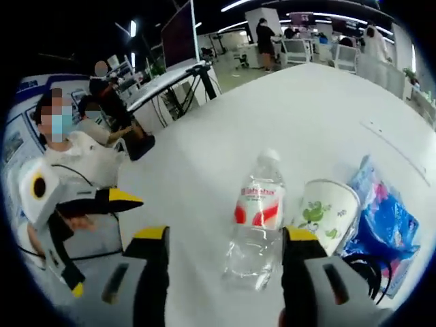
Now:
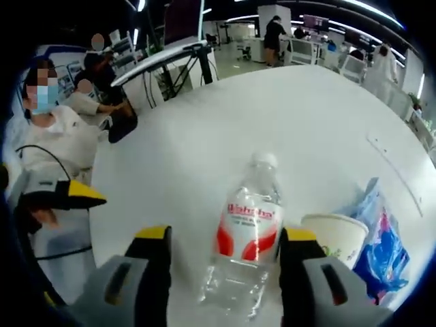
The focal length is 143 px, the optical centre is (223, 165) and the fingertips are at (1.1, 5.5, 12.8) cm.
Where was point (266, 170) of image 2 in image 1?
[268, 163]
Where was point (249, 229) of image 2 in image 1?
[257, 203]
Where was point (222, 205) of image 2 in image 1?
[236, 196]
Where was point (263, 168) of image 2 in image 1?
[267, 162]
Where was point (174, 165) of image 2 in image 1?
[194, 171]
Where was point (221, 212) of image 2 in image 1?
[236, 201]
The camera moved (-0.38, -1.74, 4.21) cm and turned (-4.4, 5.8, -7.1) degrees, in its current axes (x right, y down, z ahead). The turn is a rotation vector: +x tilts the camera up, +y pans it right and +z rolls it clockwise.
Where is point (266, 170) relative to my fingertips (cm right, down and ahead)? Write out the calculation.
Match in image 1: (268, 163)
Lens distortion: small
Without the rotation = (268, 163) rotated by (4.4, -5.8, 7.1) degrees = (253, 157)
Parallax in x = 253 - 266 = -13 px
Pixels from centre = 253 - 223 = 30 px
Depth = (focal length * move right - pixels from centre * move ahead) / parallax = (143 * (-0.38) - 30 * 4.21) / (-13) = (-54.34 - 126.3) / (-13) = -180.64 / (-13) = 13.9 cm
Right of the camera ~ 4.3 cm
Down from the camera ~ 0.5 cm
From the fingertips = (right, down, depth) - fingertips = (4.3, 0.5, 13.9) - (1.1, 5.5, 12.8) = (3.2, -5.0, 1.1) cm
Would closing now pinch that exact spot? no
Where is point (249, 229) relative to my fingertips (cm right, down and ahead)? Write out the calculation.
Match in image 1: (257, 203)
Lens distortion: too large to triangulate
Depth by eye ~ 9.4 cm
Right of the camera ~ 1.9 cm
Down from the camera ~ 4.6 cm
From the fingertips = (right, down, depth) - fingertips = (1.9, 4.6, 9.4) - (1.1, 5.5, 12.8) = (0.8, -0.9, -3.4) cm
Would closing now pinch that exact spot? maybe
